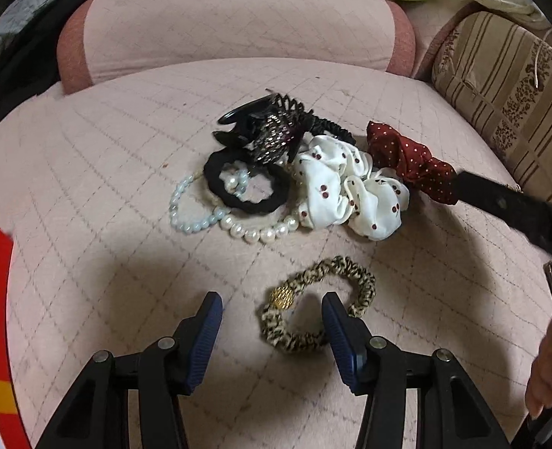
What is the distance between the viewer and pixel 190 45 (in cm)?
29.9

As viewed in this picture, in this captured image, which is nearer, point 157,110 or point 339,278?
point 339,278

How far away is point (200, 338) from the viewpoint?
3.18 inches

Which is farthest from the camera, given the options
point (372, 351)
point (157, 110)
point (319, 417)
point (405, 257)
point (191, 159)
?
point (157, 110)

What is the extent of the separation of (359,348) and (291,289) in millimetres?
59

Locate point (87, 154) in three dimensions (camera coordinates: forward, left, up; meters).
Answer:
(0.164, 0.181, 0.071)

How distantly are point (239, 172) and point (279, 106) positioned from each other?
5.2 cm

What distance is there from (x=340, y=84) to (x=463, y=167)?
20.5 centimetres

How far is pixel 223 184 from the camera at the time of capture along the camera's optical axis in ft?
0.440

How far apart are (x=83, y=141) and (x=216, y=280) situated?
21.5cm

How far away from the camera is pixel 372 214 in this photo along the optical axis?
0.137 metres

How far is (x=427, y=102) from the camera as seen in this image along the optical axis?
1.086ft

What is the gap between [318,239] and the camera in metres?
0.149

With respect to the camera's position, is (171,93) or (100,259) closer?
(100,259)

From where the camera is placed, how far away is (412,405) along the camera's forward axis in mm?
93

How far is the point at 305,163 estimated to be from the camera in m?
0.140

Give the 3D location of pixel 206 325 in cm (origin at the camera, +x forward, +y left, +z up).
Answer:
(9.0, 3.0, -4.3)

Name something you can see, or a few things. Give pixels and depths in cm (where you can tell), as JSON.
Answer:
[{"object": "quilted pink sofa", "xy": [102, 165], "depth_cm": 15.9}, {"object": "white scrunchie", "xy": [350, 187], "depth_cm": 14.4}, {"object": "leopard-print fabric hair ring", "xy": [318, 305]}]
